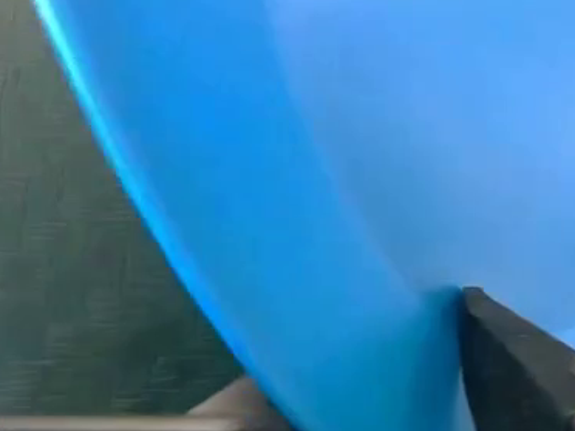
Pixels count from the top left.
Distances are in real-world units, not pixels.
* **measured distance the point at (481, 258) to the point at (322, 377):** 5.6 centimeters
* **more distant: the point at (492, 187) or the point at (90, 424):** The point at (492, 187)
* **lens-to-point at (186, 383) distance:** 12.7 centimeters
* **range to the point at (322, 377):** 6.9 centimeters
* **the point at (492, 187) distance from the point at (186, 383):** 8.8 centimeters
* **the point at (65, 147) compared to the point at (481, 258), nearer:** The point at (481, 258)
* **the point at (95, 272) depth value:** 13.0 centimeters
